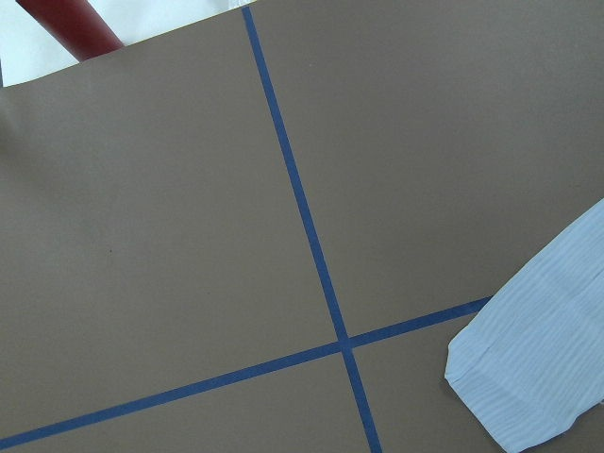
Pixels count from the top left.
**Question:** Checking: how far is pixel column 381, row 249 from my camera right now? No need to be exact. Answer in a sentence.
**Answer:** That's 43 cm.

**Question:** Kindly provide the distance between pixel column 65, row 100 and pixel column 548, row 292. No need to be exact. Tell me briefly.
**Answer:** 56 cm

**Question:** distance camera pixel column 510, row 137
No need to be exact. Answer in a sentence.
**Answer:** That's 44 cm.

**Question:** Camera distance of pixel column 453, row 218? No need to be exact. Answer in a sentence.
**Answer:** That's 43 cm.

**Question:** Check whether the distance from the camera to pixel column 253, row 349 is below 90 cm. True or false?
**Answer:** true

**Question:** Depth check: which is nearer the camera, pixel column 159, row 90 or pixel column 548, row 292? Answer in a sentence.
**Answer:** The nearer one is pixel column 548, row 292.

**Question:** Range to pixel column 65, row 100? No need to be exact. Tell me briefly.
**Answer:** 52 cm or so.

